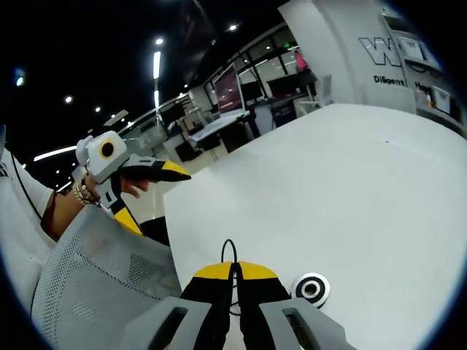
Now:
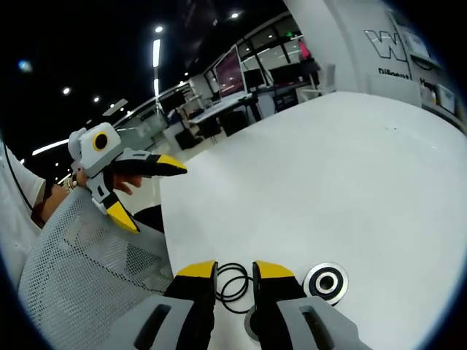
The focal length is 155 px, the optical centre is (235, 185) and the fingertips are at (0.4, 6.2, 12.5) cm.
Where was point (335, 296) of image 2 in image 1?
[318, 300]
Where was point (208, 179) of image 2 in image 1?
[210, 195]
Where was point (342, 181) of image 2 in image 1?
[332, 197]
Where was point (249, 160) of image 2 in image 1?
[248, 178]
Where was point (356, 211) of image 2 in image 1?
[342, 225]
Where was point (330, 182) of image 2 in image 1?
[321, 199]
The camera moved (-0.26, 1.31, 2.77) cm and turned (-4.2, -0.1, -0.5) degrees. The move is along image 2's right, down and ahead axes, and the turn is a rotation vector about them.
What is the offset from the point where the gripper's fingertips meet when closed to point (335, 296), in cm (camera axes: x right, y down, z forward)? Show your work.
In image 1: (318, 300)
Lens distortion: too large to triangulate
Estimated depth ≈ 8.2 cm
Right of the camera ≈ 8.1 cm
Down from the camera ≈ 9.1 cm
From the fingertips = (right, down, depth) - fingertips = (8.1, 9.1, 8.2) - (0.4, 6.2, 12.5) = (7.7, 2.9, -4.3) cm
Between the fingers? no
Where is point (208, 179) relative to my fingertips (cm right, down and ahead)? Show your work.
In image 1: (210, 195)
Lens distortion: small
With the camera's turn undone = (210, 195) rotated by (4.2, 0.1, 0.5) degrees = (210, 183)
Shift in y = 183 - 179 = 4 px, too small to triangulate
Estimated depth ≈ 35.2 cm
Right of the camera = (x - centre x) · depth / focal length = (208 - 235) · 35.2 / 155 = -6.1 cm
Down from the camera = (y - centre y) · depth / focal length = (179 - 185) · 35.2 / 155 = -1.4 cm
From the fingertips = (right, down, depth) - fingertips = (-6.1, -1.4, 35.2) - (0.4, 6.2, 12.5) = (-6.5, -7.6, 22.7) cm
Between the fingers? no
